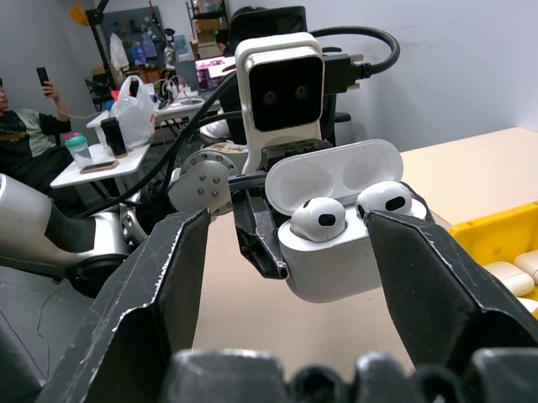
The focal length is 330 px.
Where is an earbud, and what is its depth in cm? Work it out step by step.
Location: (318, 222)
Endpoints: (291, 219), (345, 219)
Span in pixels = 345 - 291 = 54 px
Physical span ~ 1.9 cm
Depth = focal length * physical span / span in pixels = 330 * 1.9 / 54 = 11.6 cm
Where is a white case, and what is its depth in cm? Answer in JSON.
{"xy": [334, 269], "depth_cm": 11.8}
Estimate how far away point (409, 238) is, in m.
0.077
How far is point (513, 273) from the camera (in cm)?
32.5
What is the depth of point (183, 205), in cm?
27.4
